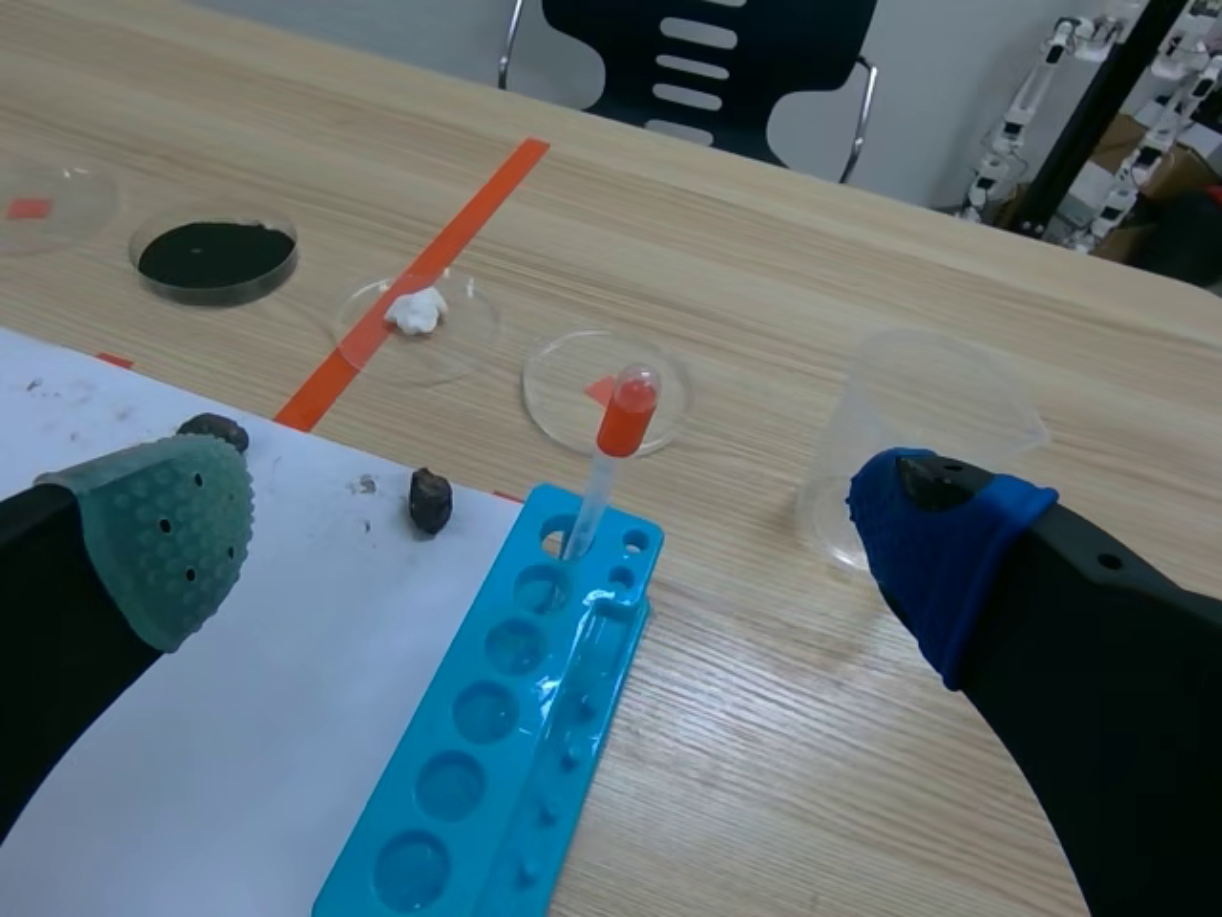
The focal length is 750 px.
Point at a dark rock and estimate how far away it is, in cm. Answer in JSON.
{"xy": [430, 497], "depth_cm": 32.4}
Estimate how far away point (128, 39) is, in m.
0.58
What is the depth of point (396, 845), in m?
0.19
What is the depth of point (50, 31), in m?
0.57
